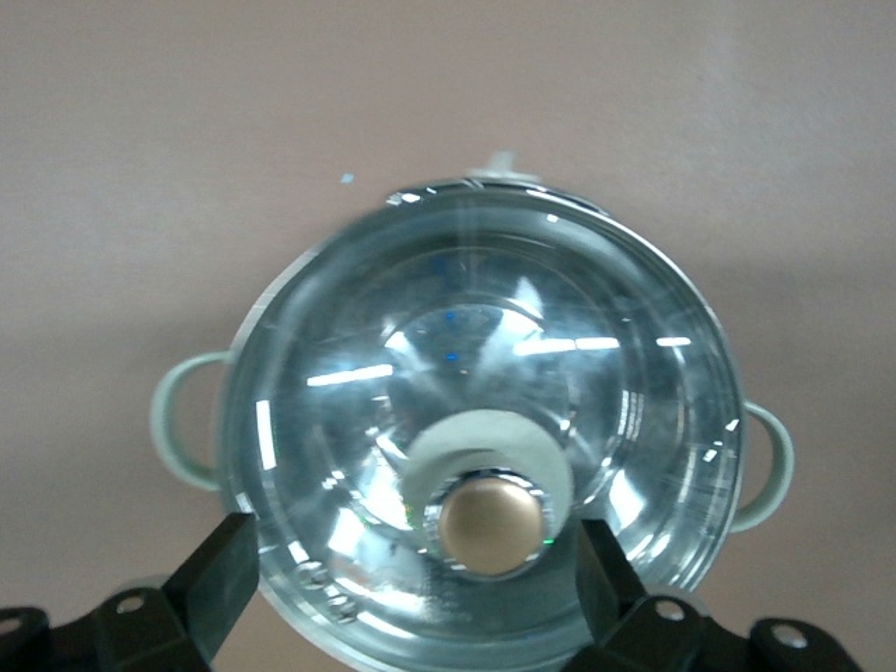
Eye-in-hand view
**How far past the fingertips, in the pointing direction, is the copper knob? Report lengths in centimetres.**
2.5

